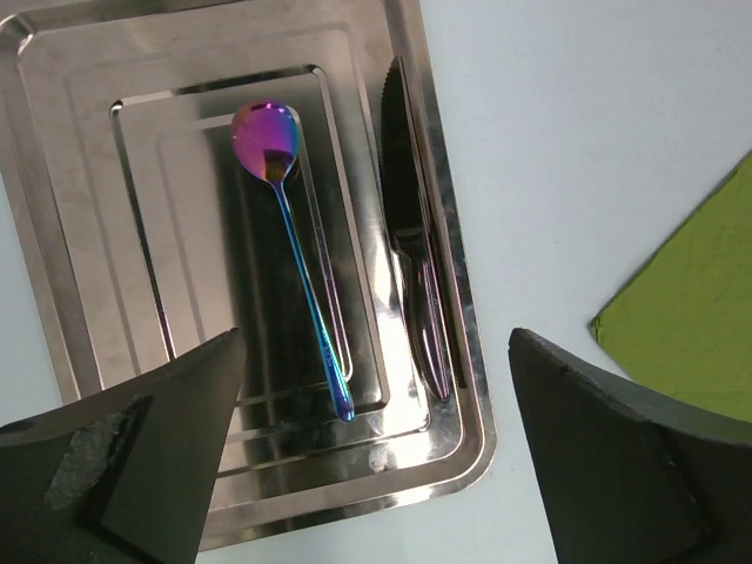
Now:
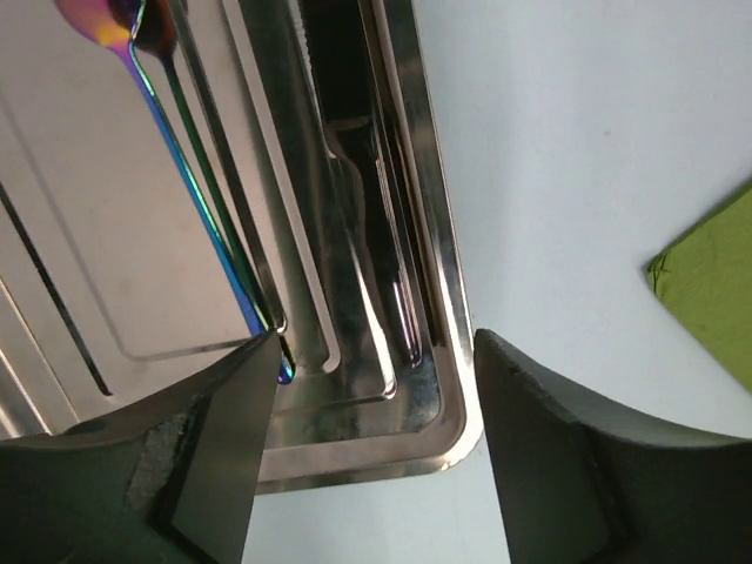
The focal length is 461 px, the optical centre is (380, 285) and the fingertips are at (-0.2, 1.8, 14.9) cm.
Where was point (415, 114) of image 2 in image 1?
[450, 226]
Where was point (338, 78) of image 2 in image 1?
[401, 205]
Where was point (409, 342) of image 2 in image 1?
[439, 383]
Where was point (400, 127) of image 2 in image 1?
[439, 235]
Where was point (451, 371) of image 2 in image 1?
[470, 405]
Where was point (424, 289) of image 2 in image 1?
[451, 342]
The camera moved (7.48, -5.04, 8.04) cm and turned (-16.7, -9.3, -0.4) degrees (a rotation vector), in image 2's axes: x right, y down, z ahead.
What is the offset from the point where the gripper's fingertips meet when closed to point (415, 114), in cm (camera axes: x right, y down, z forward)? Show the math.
In image 1: (450, 226)
Lens distortion: small
With the camera's turn undone = (450, 226) rotated by (16.7, 9.3, 0.4) degrees = (541, 75)
Parallax in x = 541 - 415 = 126 px
Pixels from centre = 541 - 380 = 161 px
Depth = (focal length · move right - pixels from centre · move ahead) / parallax = (461 · 7.48 - 161 · 8.04) / 126 = (3448.28 - 1294.44) / 126 = 2153.84 / 126 = 17.1 cm
Right of the camera = (x - centre x) · depth / focal length = (415 - 380) · 17.1 / 461 = 1.3 cm
Down from the camera = (y - centre y) · depth / focal length = (114 - 285) · 17.1 / 461 = -6.3 cm
From the fingertips = (right, down, depth) - fingertips = (1.3, -6.3, 17.1) - (-0.2, 1.8, 14.9) = (1.5, -8.1, 2.2) cm
Between the fingers? no
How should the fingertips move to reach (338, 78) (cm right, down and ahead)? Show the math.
In image 1: (401, 205)
Lens distortion: small
With the camera's turn undone = (401, 205) rotated by (16.7, 9.3, 0.4) degrees = (485, 51)
Parallax in x = 485 - 338 = 147 px
Pixels from centre = 485 - 380 = 105 px
Depth = (focal length · move right - pixels from centre · move ahead) / parallax = (461 · 7.48 - 105 · 8.04) / 147 = (3448.28 - 844.2) / 147 = 2604.08 / 147 = 17.7 cm
Right of the camera = (x - centre x) · depth / focal length = (338 - 380) · 17.7 / 461 = -1.6 cm
Down from the camera = (y - centre y) · depth / focal length = (78 - 285) · 17.7 / 461 = -7.9 cm
From the fingertips = (right, down, depth) - fingertips = (-1.6, -7.9, 17.7) - (-0.2, 1.8, 14.9) = (-1.4, -9.7, 2.8) cm
Between the fingers? no
